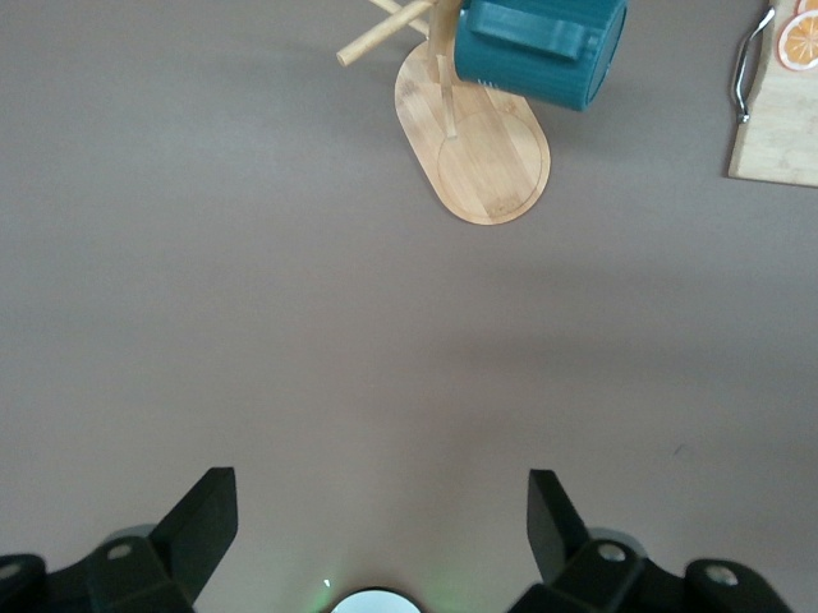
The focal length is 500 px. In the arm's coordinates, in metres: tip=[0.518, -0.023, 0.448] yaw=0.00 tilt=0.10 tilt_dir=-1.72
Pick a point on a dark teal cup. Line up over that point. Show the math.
Dark teal cup: at (546, 50)
Spot straight below the gripper: (409, 294)
Offset right in the image ≈ 0.095 m
Offset up in the image ≈ 0.193 m
Image right, in the arm's axes = (cos(yaw), sin(yaw)) = (cos(0.00), sin(0.00)) = (1.000, 0.000)
Image up, in the arm's axes = (-sin(yaw), cos(yaw)) = (0.000, 1.000)
Move = offset right × image right + offset up × image up = 0.095 × (1.000, 0.000) + 0.193 × (0.000, 1.000) = (0.095, 0.193) m
Goal = tip + move = (0.518, -0.023) + (0.095, 0.193) = (0.613, 0.170) m
Distance to move = √(0.095² + 0.193²) = 0.215 m
Lined up to begin with (within 0.02 m)? 0.215 ≥ 0.02, so no
